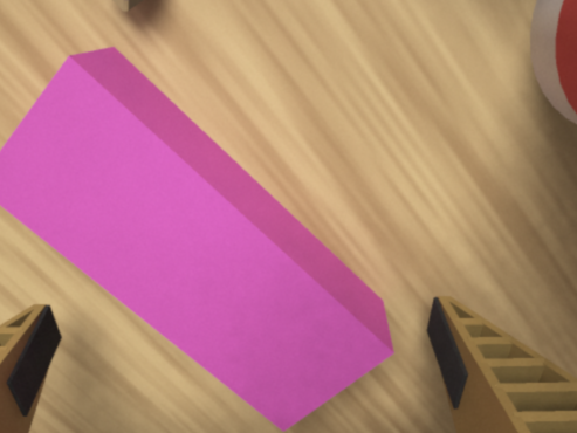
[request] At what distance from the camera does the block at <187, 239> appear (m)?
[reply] approximately 0.124 metres
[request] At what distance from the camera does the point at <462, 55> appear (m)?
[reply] approximately 0.131 metres
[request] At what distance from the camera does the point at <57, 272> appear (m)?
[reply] approximately 0.161 metres
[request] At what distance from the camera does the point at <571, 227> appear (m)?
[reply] approximately 0.146 metres
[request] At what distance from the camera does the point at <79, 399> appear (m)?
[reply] approximately 0.180 metres
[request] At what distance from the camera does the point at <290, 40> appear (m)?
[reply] approximately 0.131 metres
